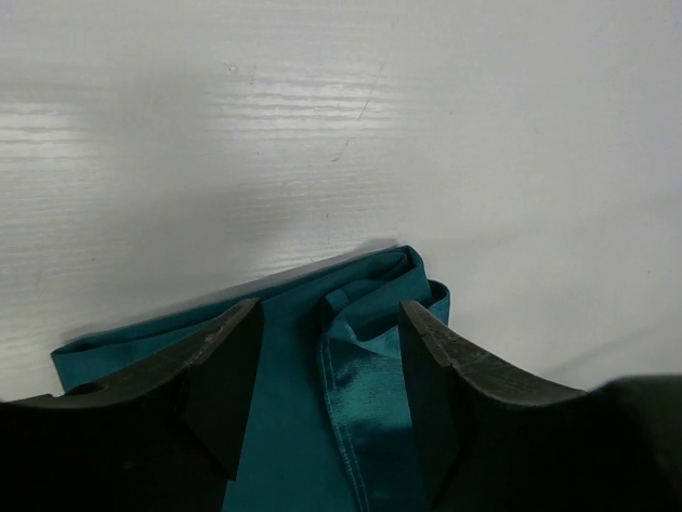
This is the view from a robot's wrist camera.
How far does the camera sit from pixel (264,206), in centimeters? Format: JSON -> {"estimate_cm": 18.8}
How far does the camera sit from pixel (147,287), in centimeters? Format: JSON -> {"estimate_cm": 17.6}
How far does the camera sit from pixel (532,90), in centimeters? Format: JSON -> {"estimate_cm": 23.4}
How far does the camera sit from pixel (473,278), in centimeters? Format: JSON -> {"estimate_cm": 25.1}
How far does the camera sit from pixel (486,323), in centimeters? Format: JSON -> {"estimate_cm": 26.5}
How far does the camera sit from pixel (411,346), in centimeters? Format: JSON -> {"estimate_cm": 11.6}
